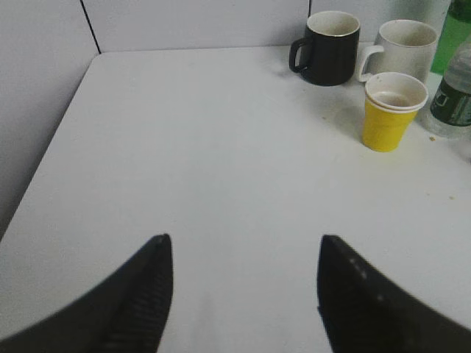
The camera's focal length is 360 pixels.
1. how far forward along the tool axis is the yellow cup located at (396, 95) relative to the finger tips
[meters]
Approx. 0.365 m.
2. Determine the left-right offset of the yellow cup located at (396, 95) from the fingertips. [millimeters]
Right by 199 mm.
